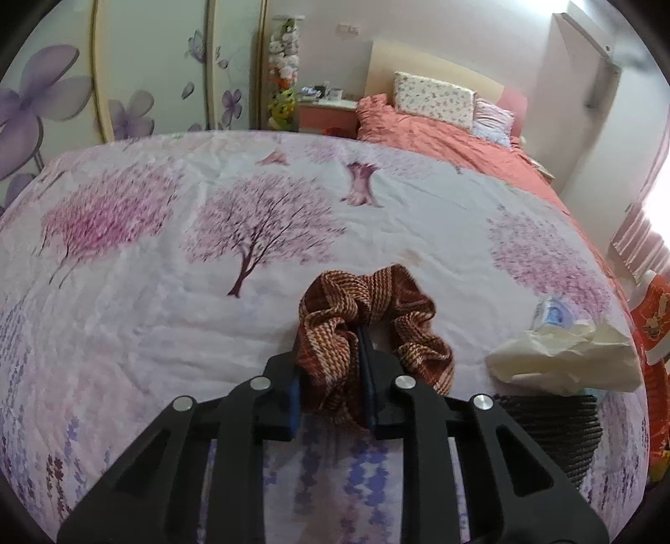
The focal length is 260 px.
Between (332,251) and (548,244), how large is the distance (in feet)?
0.960

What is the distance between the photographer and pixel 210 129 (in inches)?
48.69

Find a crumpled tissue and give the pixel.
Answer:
[561, 356]

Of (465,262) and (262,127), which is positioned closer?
(465,262)

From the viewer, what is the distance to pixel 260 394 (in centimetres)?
6.8

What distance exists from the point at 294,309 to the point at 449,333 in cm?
9.8

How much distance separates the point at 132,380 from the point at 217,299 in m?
0.074

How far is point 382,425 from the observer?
62mm

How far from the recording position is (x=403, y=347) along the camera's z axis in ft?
0.326

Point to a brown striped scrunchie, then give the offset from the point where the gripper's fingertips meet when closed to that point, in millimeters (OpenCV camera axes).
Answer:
[369, 318], offset (16, -14, -16)

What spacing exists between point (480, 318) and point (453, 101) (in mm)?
2061

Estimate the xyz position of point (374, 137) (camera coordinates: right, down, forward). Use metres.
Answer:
(0.201, -0.675, 1.145)

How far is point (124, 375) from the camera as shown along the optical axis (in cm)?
10.0

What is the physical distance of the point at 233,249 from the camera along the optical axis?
0.561ft

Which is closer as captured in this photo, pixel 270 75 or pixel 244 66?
pixel 244 66

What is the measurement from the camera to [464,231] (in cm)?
22.6

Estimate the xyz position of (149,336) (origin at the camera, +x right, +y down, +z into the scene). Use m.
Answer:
(-0.108, 0.037, 0.119)

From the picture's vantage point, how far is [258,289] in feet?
0.501

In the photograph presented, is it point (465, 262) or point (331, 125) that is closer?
point (465, 262)
